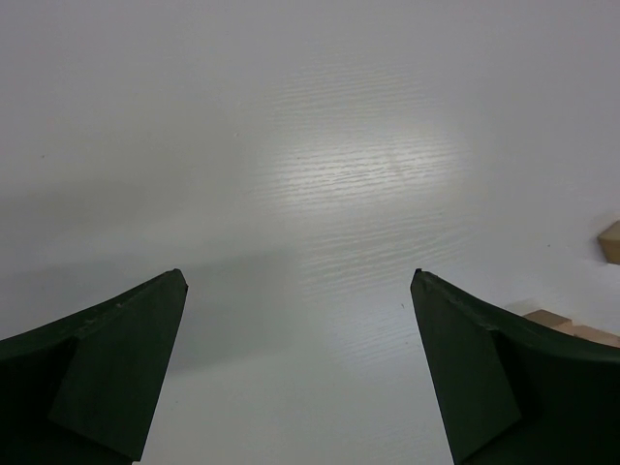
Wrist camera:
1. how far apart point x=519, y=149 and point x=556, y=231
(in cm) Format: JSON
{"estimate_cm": 7.9}
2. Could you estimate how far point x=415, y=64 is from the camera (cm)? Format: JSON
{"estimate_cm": 27.9}
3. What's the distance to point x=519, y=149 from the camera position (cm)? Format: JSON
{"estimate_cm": 30.7}
